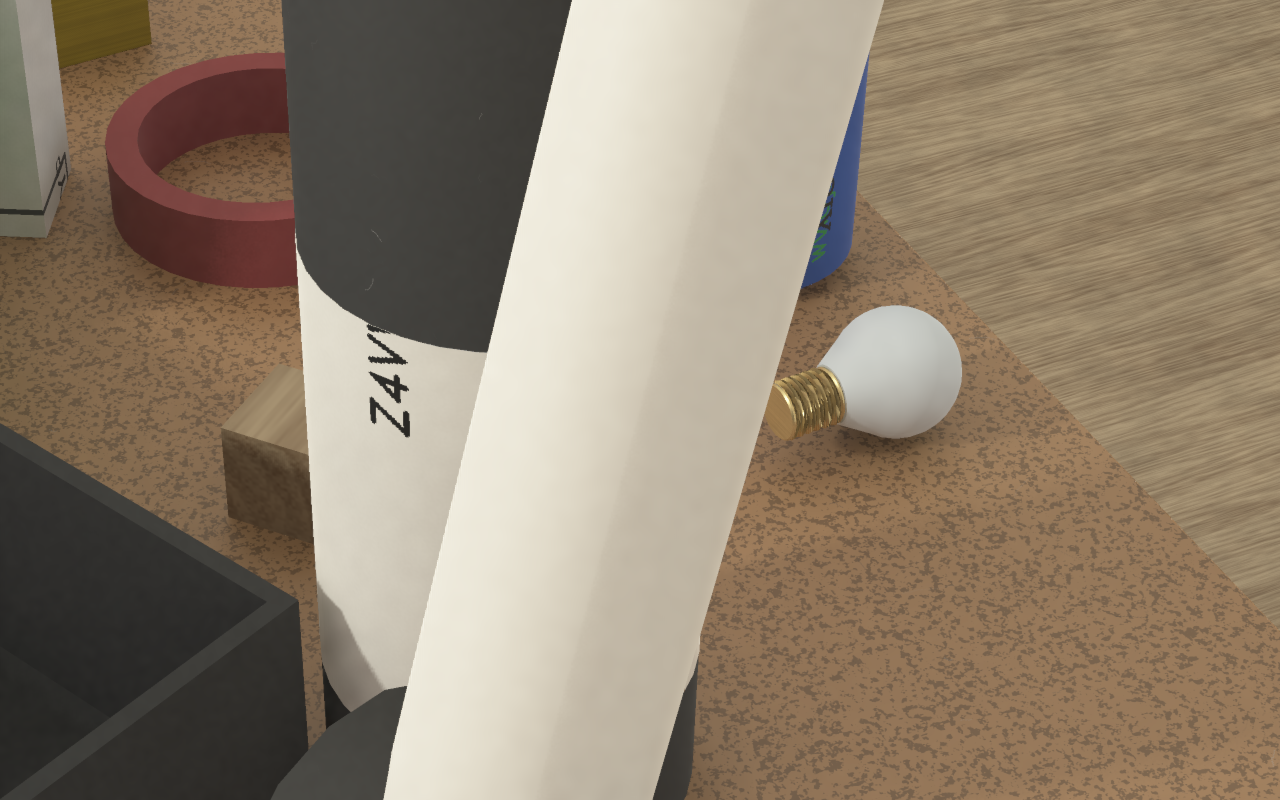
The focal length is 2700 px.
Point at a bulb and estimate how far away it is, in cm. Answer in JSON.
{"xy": [873, 379], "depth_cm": 73.1}
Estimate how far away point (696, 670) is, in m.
0.627
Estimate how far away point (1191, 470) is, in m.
1.921
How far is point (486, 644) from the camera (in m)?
0.432
